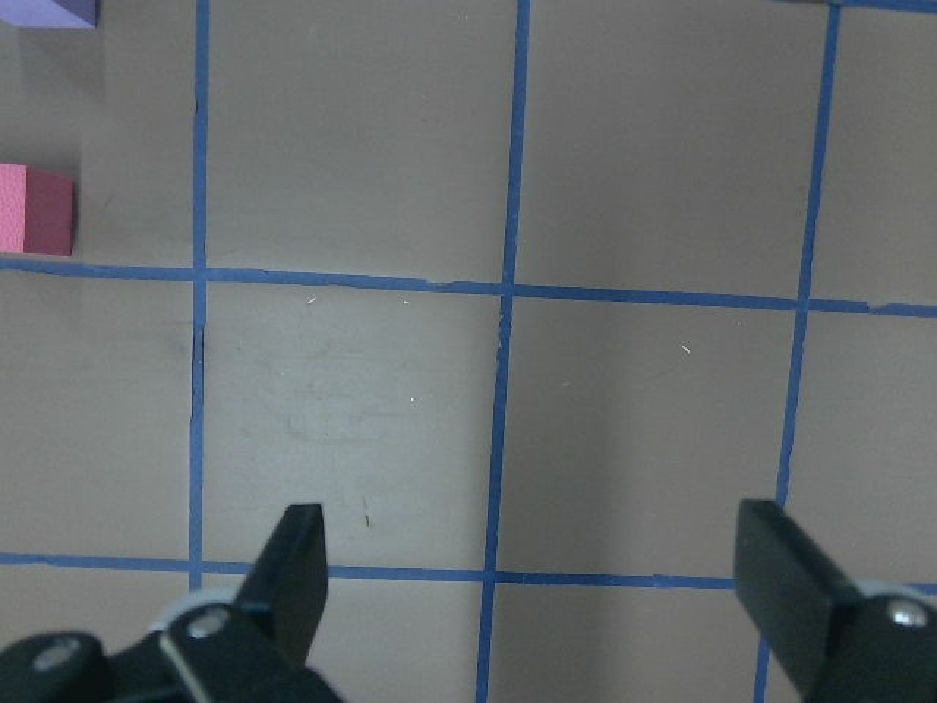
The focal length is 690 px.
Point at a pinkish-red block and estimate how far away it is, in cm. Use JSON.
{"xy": [31, 211], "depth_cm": 49.4}
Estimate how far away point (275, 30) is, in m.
0.514
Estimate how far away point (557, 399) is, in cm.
55.5
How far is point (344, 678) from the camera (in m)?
0.575
